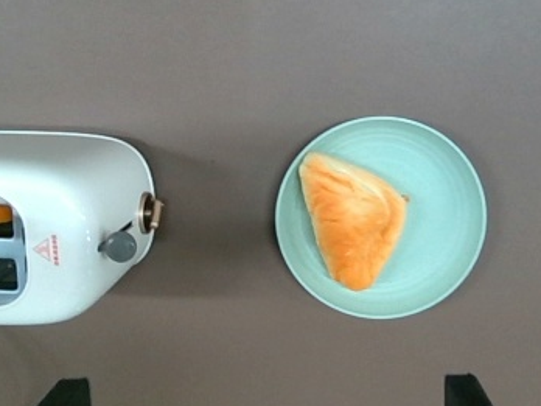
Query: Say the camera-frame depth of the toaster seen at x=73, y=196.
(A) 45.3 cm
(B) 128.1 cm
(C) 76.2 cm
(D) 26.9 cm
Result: A
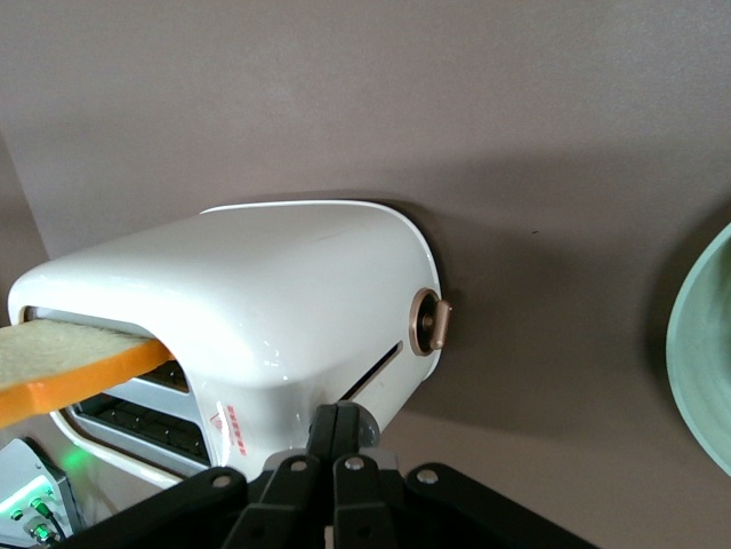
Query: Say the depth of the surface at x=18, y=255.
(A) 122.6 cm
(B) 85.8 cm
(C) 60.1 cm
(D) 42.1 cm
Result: C
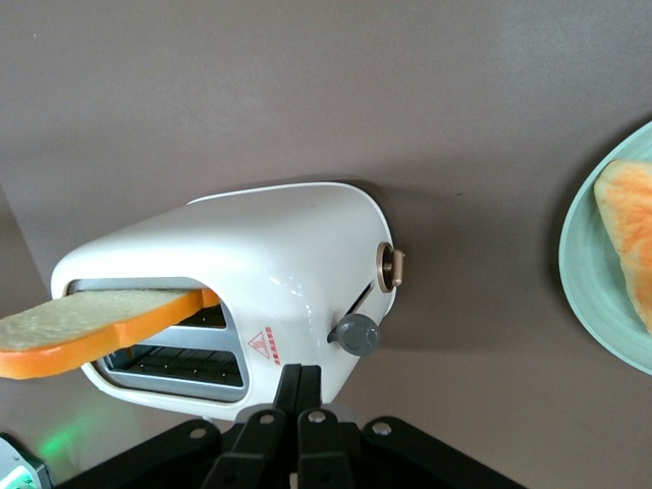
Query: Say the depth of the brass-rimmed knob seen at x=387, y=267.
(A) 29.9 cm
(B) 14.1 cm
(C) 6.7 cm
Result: A
